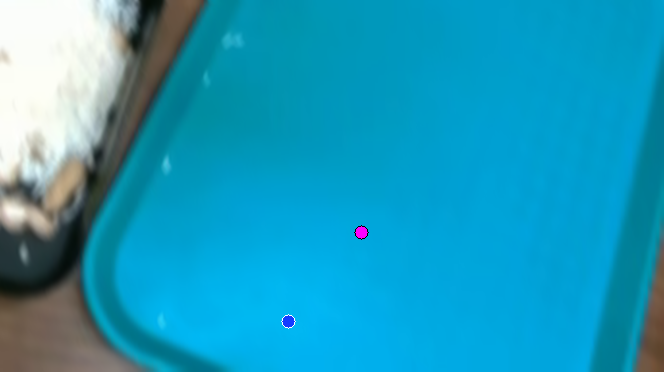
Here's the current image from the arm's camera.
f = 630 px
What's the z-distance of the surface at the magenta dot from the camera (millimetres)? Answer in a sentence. It's about 343 mm away.
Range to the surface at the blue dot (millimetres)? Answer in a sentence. It's roughly 316 mm from the lens.
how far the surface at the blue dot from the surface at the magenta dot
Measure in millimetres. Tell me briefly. Best guess: 63 mm.
